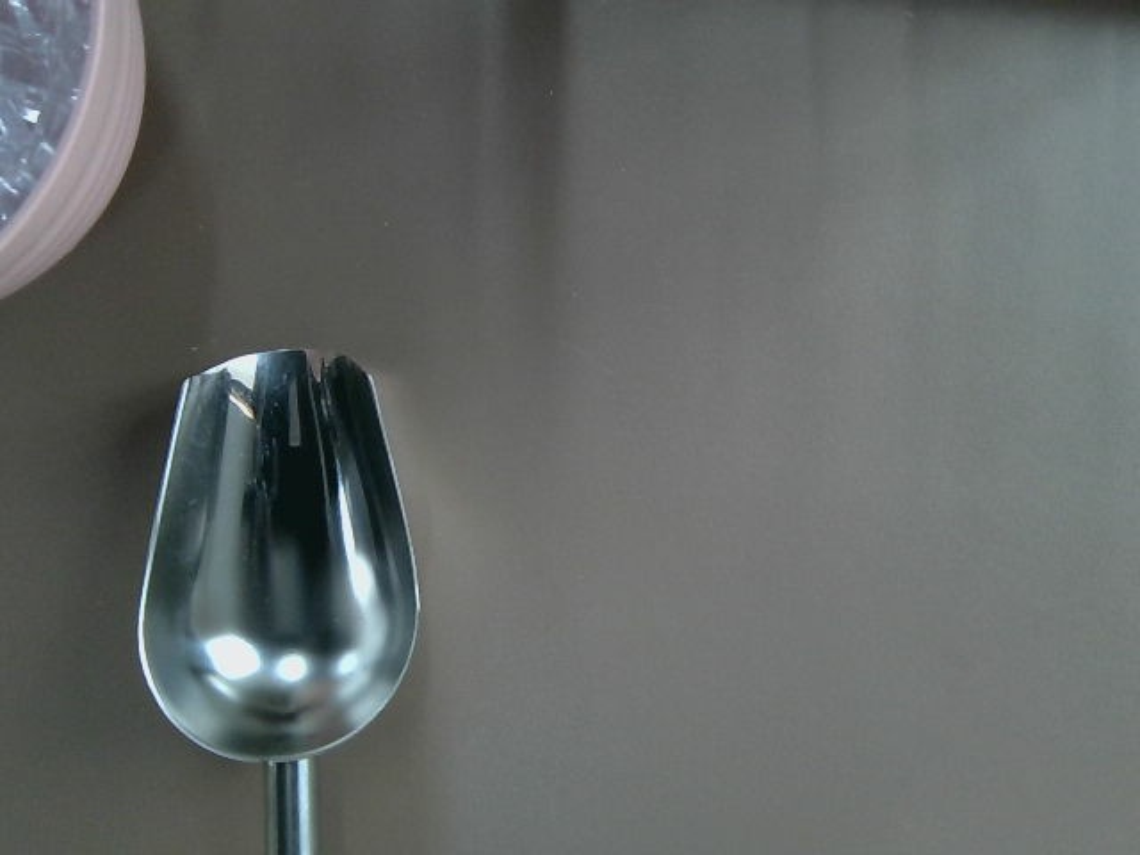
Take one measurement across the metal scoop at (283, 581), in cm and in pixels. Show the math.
True span ≈ 14.8 cm
Edge pixels: (255, 759), (320, 355)
Apparent span = √((320 - 255)² + (759 - 355)²) = 409 px
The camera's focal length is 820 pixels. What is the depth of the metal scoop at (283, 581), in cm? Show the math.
Depth = focal length · true span / apparent span = 820 · 14.8 / 409 = 29.7 cm
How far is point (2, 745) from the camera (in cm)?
32.2
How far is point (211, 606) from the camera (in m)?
0.30
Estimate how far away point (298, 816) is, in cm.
29.2
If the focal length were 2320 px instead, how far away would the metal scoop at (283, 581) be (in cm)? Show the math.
Depth = focal length · true span / apparent span = 2320 · 14.8 / 409 = 84.0 cm
